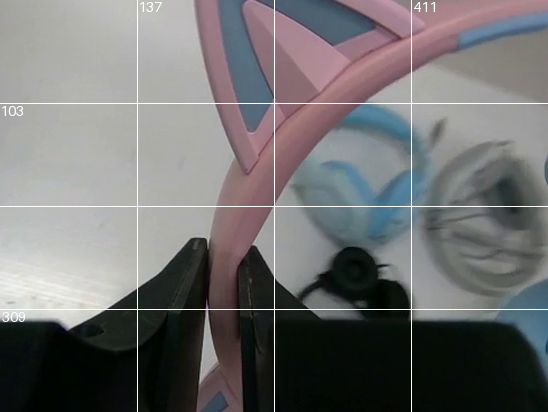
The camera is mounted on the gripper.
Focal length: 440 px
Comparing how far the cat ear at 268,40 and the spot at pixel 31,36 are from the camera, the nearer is the cat ear at 268,40.
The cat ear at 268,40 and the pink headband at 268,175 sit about 32 mm from each other.
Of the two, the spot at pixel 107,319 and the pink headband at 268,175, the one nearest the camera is the spot at pixel 107,319.
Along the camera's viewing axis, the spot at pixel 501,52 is 777 mm out.
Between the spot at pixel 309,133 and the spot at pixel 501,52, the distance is 807 mm.
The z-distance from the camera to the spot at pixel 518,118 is 872 mm.
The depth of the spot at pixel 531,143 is 865 mm.
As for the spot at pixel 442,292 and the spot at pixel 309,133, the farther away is the spot at pixel 442,292.
